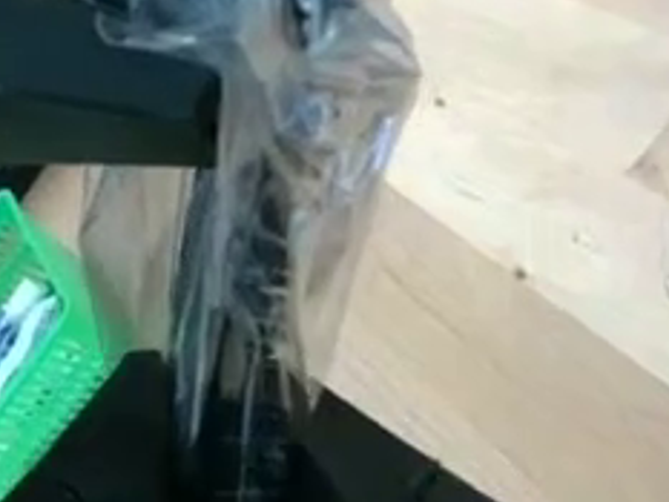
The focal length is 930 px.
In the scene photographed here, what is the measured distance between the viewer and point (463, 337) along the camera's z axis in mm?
342

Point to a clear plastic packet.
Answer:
(291, 55)

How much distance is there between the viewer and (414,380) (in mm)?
345

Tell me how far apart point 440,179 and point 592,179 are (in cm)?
5.8

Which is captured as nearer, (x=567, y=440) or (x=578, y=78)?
(x=567, y=440)

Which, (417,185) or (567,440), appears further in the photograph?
(417,185)

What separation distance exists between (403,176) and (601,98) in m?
0.08

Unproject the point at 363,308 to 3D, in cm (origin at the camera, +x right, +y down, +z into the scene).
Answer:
(0.9, 2.2, 37.0)

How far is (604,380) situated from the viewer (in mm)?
308

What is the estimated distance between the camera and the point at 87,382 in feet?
1.39

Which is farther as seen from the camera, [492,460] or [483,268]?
[483,268]

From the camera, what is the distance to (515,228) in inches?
13.61

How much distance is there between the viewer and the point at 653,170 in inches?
12.79

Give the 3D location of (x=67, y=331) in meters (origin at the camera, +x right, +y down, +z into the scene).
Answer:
(-0.120, 0.037, 0.405)

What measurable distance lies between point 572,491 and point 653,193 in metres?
0.10

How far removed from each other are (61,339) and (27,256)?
0.09 metres

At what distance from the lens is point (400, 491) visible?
0.243 feet

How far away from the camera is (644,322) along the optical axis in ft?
1.01
